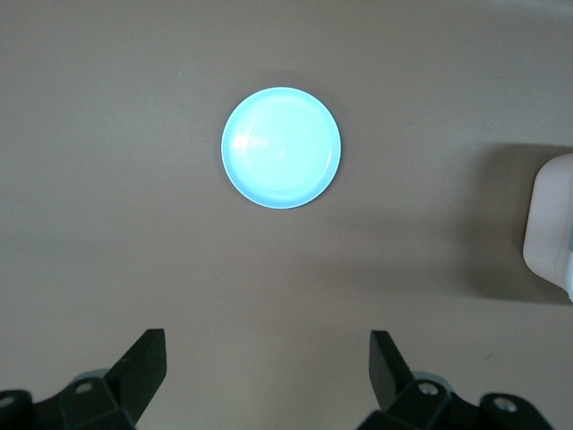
[request] If you measured straight from pixel (28, 133) to pixel (113, 401) with a ruler, what would you get?
[reply] 62.8 cm or so.
[request] What's nearer the camera in this picture, pixel (28, 133) or pixel (78, 402)?
[reply] Pixel (78, 402) is nearer.
[request] Work out how far pixel (211, 354) is from the camera's viewpoint.
[reply] It's roughly 60.6 cm from the lens.
